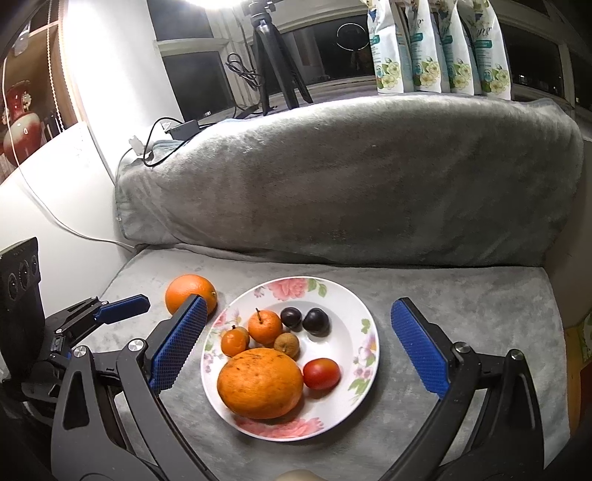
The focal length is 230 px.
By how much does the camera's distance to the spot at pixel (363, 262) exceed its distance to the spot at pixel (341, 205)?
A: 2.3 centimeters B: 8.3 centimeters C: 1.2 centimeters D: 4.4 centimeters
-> D
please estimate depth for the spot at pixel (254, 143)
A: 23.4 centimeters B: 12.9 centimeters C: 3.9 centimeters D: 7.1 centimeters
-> A
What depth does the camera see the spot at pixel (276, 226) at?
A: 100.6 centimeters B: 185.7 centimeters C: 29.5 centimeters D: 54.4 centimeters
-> C
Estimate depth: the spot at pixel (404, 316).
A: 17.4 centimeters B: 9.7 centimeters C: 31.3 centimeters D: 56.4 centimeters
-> B
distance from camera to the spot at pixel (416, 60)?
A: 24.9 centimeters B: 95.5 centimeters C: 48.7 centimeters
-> A
